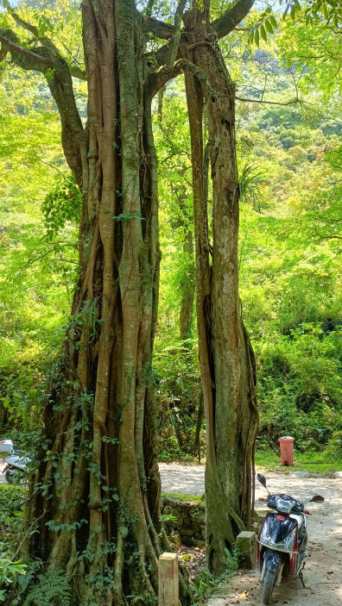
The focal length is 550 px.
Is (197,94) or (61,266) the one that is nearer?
(197,94)

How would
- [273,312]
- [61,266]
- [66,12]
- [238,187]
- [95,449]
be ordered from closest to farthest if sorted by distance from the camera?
[95,449]
[238,187]
[61,266]
[66,12]
[273,312]

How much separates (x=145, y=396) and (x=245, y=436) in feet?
5.10

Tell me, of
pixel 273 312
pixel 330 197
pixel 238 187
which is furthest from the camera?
pixel 273 312

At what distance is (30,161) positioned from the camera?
12.3 m

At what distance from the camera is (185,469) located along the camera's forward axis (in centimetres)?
1088

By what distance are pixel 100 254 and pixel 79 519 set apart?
2724mm

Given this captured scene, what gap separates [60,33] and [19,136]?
2377mm

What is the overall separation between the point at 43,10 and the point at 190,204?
4.90 meters

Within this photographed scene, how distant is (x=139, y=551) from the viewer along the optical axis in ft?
17.3

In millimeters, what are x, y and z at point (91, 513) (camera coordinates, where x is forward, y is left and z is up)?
(5344, 761, -2025)

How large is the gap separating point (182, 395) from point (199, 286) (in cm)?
585

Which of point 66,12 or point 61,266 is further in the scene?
point 66,12

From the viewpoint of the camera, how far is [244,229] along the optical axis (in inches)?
602

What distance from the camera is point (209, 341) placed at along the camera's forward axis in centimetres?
695

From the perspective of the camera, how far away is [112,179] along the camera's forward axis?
19.9 feet

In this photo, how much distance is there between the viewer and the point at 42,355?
6804mm

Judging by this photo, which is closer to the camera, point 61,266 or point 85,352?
point 85,352

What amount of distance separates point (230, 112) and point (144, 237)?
6.92 ft

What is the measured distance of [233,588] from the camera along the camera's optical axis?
5235mm

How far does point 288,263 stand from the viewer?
16978mm

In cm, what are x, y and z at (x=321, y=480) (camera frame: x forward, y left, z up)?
(985, -267, -315)

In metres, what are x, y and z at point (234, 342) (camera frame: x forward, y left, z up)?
(6.77, -0.78, -0.49)
